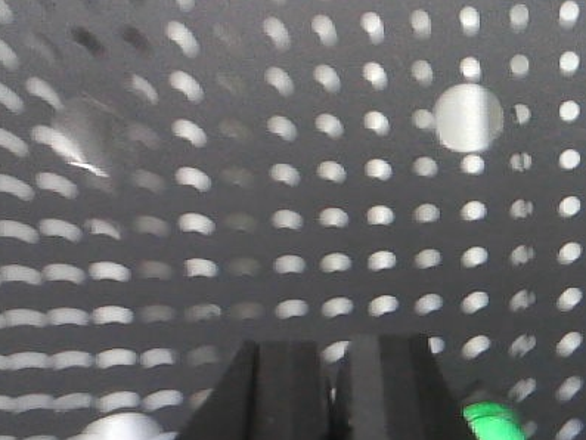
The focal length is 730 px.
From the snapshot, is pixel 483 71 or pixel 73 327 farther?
pixel 73 327

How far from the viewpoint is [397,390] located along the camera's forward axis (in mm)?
94

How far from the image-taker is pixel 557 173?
236mm

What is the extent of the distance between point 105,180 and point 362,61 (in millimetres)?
95

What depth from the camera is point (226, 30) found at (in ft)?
0.784

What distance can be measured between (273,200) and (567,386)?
119 mm

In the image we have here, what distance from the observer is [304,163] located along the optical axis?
0.242 m

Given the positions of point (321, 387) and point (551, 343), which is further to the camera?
point (551, 343)

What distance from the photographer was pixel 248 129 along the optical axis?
0.796 feet

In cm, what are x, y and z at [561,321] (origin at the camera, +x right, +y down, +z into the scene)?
(9.1, 3.4, 24.3)

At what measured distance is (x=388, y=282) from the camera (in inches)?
9.67

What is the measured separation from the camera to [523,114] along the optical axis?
233 millimetres

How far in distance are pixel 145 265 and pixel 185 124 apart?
50 millimetres

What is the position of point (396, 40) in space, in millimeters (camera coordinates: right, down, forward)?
(34, -58, 234)

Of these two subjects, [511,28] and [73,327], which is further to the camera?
[73,327]

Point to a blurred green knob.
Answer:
[496,436]

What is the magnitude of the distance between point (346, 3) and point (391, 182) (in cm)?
6.0

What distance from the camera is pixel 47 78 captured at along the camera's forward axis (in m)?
0.249
